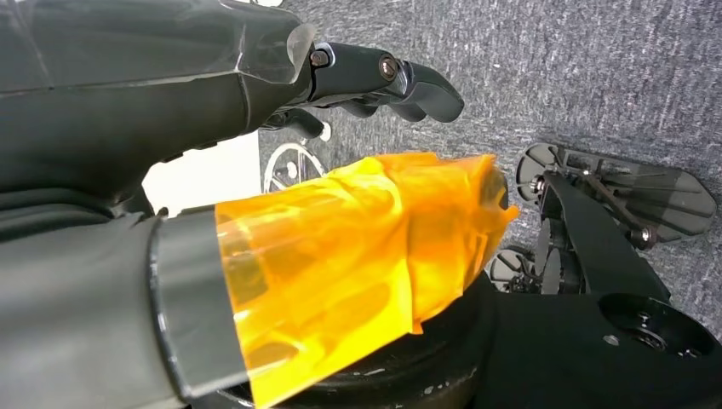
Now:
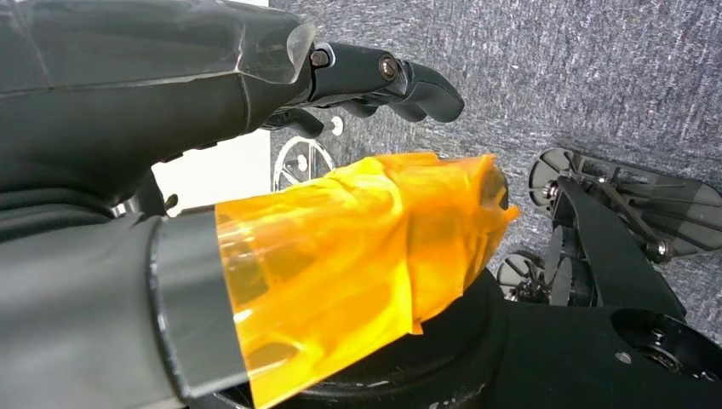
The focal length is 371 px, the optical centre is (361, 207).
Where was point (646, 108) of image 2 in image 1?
[625, 101]
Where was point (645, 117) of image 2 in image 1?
[624, 109]
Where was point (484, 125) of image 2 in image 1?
[469, 124]
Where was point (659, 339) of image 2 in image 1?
[645, 321]
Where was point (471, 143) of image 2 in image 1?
[458, 142]
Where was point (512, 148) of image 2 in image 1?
[498, 145]
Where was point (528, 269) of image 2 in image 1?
[520, 264]
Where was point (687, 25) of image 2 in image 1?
[658, 19]
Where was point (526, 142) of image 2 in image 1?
[512, 139]
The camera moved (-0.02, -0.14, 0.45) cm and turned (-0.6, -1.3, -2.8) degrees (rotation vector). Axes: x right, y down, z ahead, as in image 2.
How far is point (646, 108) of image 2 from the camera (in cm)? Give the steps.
In image 1: (625, 101)
Lens distortion: small
Corrected for the turn = (625, 101) rotated by (0.6, 1.3, 2.8) degrees = (644, 108)
Disparity in x = 644 - 646 = -2 px, too small to triangulate
Depth ≈ 47.1 cm
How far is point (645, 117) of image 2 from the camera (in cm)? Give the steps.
In image 1: (624, 109)
Lens distortion: small
Corrected for the turn = (624, 109) rotated by (0.6, 1.3, 2.8) degrees = (642, 117)
Disparity in x = 642 - 645 = -3 px, too small to triangulate
Depth ≈ 47.4 cm
